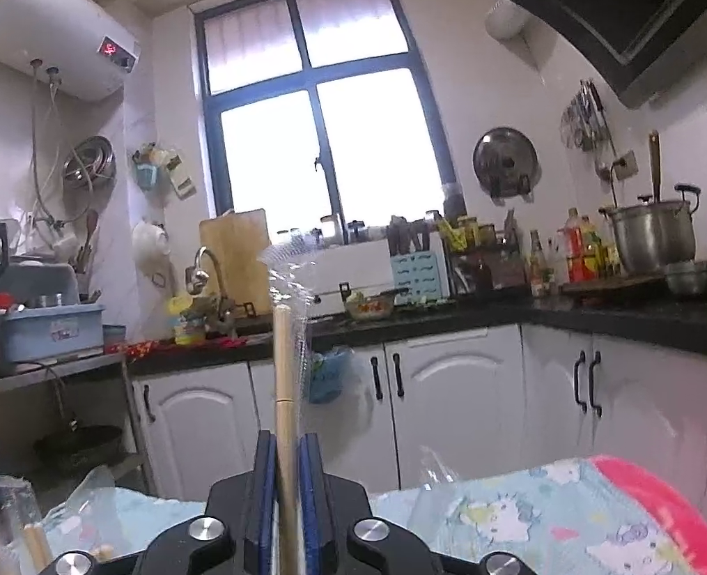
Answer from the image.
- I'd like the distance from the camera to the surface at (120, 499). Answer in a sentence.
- It's 50 cm away.
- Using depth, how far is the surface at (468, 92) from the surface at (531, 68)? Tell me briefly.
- Somewhere around 36 cm.
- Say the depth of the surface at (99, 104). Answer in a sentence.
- It's roughly 160 cm from the lens.
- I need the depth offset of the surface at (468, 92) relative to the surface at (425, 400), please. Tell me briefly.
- by 62 cm
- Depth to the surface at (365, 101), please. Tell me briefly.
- About 196 cm from the camera.
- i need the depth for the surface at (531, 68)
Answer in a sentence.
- I'd estimate 175 cm.
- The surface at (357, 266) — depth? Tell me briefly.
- Approximately 180 cm.
